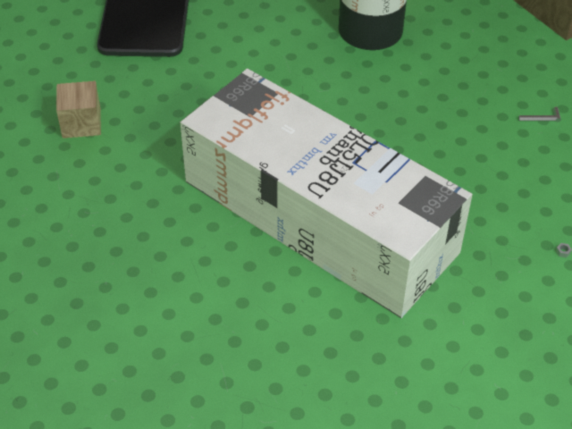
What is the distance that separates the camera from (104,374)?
2.444 feet

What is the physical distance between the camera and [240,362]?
75.2 centimetres

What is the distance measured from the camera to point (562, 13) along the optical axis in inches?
38.05

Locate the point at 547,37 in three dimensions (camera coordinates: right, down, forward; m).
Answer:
(0.240, -0.163, 0.982)

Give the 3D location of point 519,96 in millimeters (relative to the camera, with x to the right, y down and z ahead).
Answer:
(203, -102, 929)

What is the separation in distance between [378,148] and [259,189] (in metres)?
0.093

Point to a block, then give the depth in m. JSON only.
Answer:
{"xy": [79, 109], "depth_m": 0.872}

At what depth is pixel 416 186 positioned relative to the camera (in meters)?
0.768

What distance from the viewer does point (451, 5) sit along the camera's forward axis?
1010 millimetres

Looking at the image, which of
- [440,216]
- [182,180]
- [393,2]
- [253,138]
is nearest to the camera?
[440,216]

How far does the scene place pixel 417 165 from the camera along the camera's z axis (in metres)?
0.781

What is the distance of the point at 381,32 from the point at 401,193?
24.1 centimetres

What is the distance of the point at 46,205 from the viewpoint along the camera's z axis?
84.6 cm

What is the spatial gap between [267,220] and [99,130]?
0.178 m

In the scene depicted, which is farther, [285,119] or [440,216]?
[285,119]

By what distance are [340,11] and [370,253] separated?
29.9 centimetres

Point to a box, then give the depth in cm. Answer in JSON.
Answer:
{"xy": [325, 189], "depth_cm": 76.5}

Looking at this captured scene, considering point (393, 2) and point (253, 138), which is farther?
point (393, 2)

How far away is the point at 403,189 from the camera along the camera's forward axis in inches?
30.15
